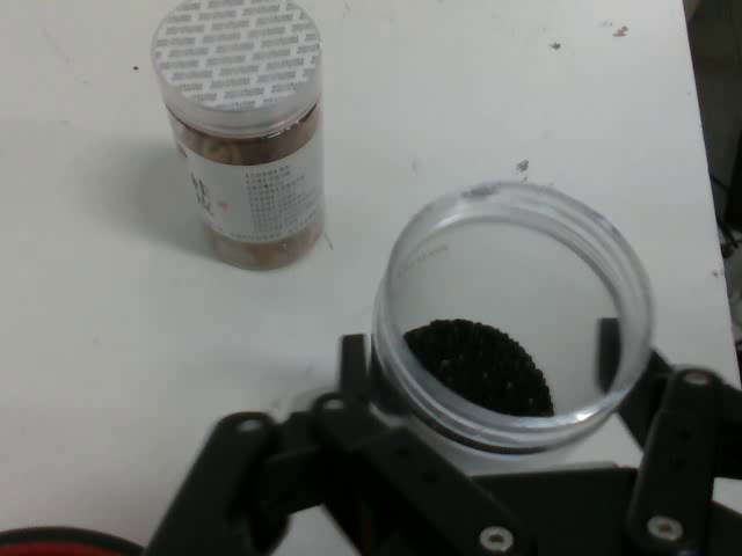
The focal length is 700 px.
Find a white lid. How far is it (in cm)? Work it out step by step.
Location: (235, 63)
Edge pixels: (154, 68), (319, 68)
Span in pixels = 319 - 154 = 165 px
Actual span: about 6.0 cm
Distance = focal length * actual span / span in pixels = 700 * 6.0 / 165 = 25.5 cm
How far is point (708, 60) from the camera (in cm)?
119.4
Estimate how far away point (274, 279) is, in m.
0.352
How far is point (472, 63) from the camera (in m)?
0.431
